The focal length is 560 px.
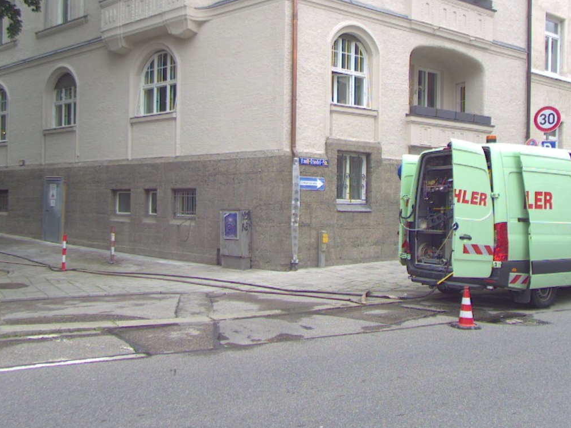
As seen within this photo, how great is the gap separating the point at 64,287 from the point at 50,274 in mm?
2389

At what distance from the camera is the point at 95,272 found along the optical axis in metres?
12.8

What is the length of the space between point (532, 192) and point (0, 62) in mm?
20465

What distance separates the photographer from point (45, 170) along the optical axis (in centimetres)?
1940

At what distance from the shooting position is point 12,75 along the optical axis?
2095cm

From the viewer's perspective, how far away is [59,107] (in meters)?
19.6

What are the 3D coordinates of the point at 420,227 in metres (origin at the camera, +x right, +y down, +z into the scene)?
(2.43, 0.23, 10.39)

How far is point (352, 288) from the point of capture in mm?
10726

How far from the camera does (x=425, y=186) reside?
10.3 metres

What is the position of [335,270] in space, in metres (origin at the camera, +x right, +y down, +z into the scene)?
(1.15, 1.25, 13.28)

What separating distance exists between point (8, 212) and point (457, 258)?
18186mm

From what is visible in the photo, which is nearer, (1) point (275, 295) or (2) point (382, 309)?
(1) point (275, 295)

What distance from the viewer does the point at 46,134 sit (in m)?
19.5

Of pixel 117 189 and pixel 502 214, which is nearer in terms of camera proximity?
pixel 502 214

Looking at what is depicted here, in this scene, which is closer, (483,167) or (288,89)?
(483,167)

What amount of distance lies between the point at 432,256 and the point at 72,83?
14731mm

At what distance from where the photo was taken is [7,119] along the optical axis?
2123 cm

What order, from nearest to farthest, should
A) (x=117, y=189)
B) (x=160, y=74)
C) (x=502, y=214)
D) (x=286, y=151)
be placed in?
(x=502, y=214), (x=286, y=151), (x=160, y=74), (x=117, y=189)

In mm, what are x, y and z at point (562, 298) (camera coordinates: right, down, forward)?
(4665, 1366, 9967)

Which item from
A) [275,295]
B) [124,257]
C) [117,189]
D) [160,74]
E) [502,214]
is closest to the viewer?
[502,214]

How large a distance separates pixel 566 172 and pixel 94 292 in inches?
331

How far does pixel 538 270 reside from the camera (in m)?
9.22

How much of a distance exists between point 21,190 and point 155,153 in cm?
755
